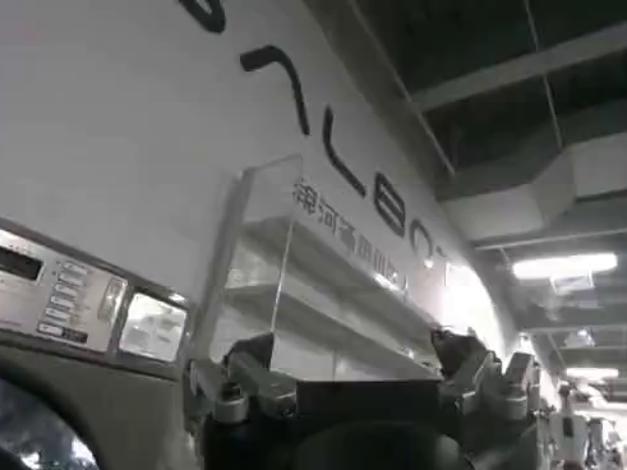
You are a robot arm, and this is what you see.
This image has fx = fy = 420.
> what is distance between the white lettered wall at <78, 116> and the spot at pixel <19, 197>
36 centimeters
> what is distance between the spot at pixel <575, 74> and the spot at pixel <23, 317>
480 centimeters
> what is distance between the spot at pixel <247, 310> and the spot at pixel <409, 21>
349 centimeters
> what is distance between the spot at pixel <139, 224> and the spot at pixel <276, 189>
59 centimeters
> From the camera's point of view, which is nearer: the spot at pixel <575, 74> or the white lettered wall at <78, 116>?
the white lettered wall at <78, 116>
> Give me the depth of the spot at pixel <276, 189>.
193 centimeters
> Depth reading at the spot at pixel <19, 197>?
135 centimeters
